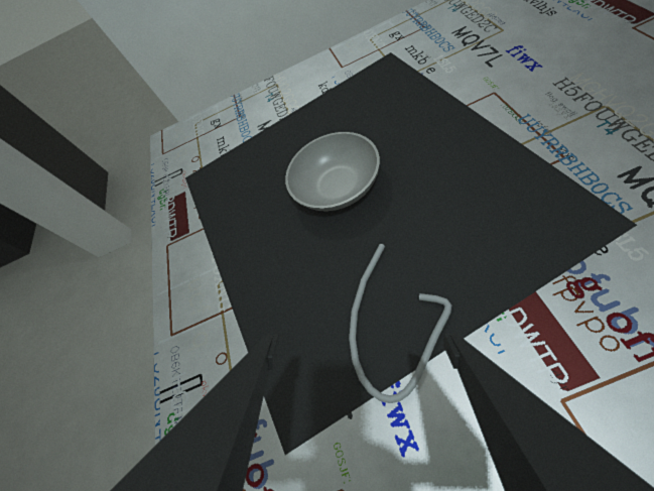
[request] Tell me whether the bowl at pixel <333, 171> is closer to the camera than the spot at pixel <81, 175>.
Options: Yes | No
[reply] Yes
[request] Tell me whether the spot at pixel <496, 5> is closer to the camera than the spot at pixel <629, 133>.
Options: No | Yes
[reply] No
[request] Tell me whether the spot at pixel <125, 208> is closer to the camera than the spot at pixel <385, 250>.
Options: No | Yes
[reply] No
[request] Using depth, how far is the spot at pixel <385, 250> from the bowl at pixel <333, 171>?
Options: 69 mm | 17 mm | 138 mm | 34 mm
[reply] 138 mm
